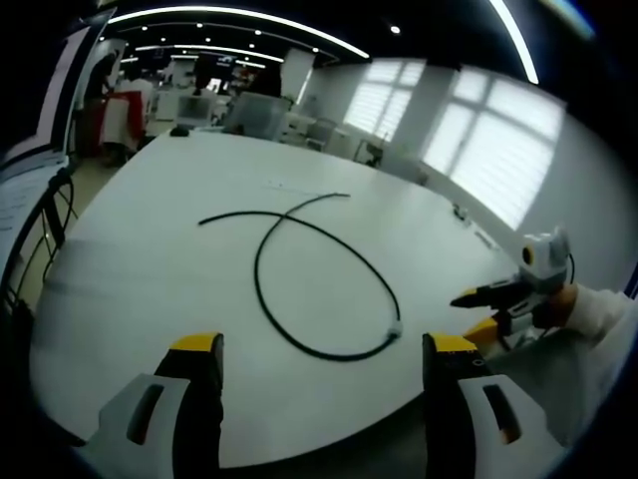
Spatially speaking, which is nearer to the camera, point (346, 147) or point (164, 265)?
point (164, 265)

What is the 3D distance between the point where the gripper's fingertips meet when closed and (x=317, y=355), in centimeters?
14.8

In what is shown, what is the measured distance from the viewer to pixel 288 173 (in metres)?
0.702

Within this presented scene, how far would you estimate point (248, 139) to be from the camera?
36.61 inches

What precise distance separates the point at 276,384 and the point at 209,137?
0.983 meters

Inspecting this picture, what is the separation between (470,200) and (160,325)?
2616 mm

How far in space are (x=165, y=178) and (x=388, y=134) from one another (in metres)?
3.288

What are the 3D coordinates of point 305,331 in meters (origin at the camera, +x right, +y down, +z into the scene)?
(-0.022, 0.121, 0.261)

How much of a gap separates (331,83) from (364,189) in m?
4.963

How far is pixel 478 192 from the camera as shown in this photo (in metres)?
1.836

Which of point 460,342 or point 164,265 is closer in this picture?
point 460,342

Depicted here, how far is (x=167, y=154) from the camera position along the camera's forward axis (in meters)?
0.521

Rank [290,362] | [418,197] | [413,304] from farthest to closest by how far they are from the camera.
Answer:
[418,197], [413,304], [290,362]

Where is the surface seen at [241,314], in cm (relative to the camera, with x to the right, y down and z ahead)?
(-10.2, 9.5, 24.5)

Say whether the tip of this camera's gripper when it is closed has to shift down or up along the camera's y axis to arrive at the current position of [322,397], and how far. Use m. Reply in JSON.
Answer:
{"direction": "down", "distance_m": 0.120}

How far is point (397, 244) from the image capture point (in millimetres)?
559

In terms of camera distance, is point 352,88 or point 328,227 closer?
point 328,227

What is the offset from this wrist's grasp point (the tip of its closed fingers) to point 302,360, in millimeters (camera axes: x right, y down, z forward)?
(-27, 87, 110)

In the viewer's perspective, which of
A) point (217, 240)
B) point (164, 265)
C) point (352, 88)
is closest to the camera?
point (164, 265)

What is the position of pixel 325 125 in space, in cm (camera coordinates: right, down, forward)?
(5.1, -160.9, 264.2)

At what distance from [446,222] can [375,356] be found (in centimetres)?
102.7

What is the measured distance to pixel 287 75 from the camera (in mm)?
3900

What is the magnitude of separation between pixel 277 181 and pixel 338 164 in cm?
57.6

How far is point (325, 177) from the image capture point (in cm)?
80.5

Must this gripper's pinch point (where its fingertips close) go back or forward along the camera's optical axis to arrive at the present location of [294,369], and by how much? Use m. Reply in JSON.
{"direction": "forward", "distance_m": 0.096}

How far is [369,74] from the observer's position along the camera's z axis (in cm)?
311.7

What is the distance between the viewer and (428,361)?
8.2cm
